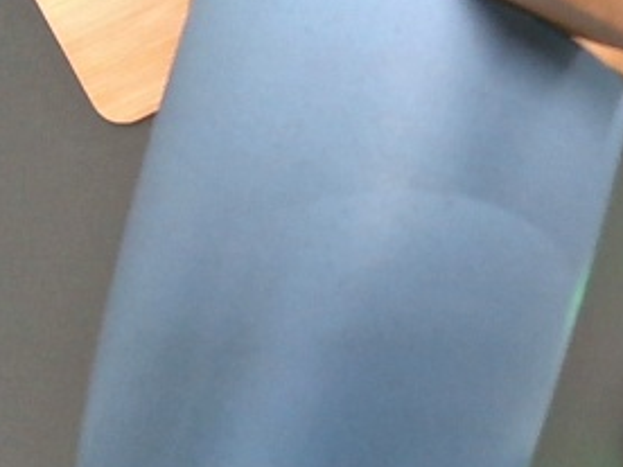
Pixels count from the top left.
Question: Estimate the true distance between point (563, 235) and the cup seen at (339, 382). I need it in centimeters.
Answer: 3.9 cm

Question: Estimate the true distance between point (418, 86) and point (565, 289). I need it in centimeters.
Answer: 3.8 cm

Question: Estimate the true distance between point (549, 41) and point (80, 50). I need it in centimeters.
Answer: 30.8 cm

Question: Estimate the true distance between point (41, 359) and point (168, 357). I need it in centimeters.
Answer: 35.2 cm

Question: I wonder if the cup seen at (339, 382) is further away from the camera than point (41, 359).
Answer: No

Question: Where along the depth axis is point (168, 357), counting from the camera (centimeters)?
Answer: 12.0 cm

